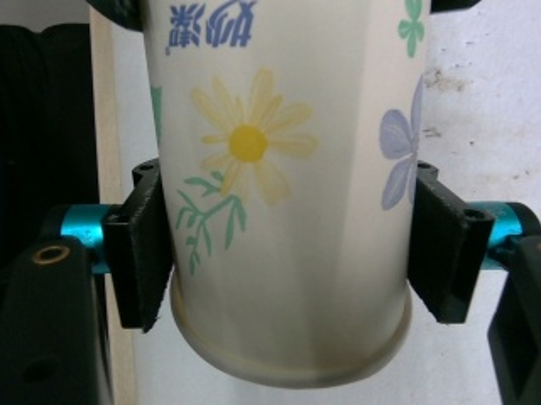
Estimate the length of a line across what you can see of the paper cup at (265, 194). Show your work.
True size: about 5.6 cm
Edge pixels: (166, 194), (411, 194)
Apparent size = 411 - 166 = 245 px
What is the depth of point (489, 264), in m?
0.079
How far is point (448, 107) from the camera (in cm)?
19.3
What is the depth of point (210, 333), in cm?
8.7
